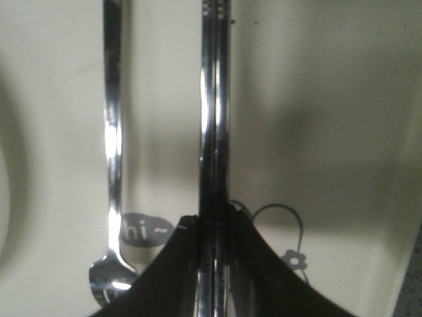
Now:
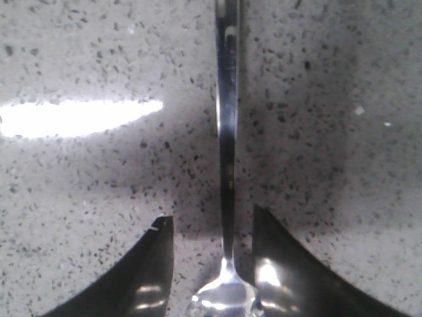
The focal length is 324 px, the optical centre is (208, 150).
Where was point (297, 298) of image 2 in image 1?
on the gripper
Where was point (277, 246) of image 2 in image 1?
on the gripper
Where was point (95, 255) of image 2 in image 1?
out of view
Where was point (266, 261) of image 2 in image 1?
on the gripper
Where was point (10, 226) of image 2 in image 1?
out of view
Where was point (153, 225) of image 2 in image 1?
on the gripper
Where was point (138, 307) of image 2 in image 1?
on the gripper
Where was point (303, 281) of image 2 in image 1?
on the gripper
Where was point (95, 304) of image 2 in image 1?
on the gripper
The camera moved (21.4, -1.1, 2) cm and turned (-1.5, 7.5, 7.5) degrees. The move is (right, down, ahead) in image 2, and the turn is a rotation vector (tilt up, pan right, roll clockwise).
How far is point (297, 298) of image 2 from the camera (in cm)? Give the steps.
In image 1: it moves with the camera, so can't triangulate
Depth by eye ≈ 6.8 cm
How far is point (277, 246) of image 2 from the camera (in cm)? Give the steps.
In image 1: it moves with the camera, so can't triangulate
Depth by eye ≈ 8.9 cm
